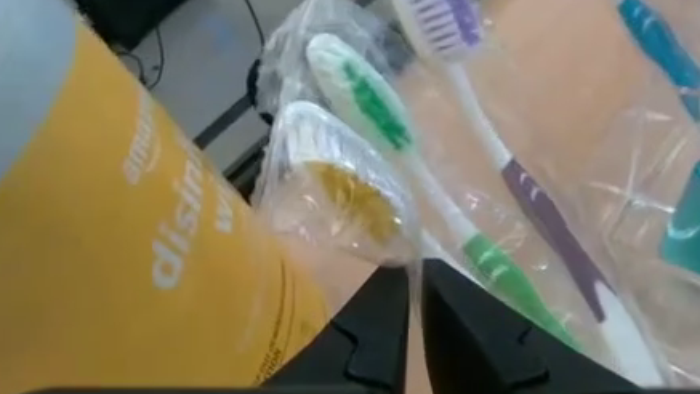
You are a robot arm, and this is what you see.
The depth of the surface at (585, 114) is 0.276 metres.
The estimated distance from the surface at (433, 364) to the surface at (585, 114) is 0.227 metres.
The estimated depth of the surface at (229, 261) from the camera is 0.150 metres.
Of the surface at (433, 364) and the surface at (157, 357), the one with the larger depth is the surface at (157, 357).
Comparing the surface at (599, 298) and the surface at (341, 207), the smaller distance from the camera belongs to the surface at (341, 207).
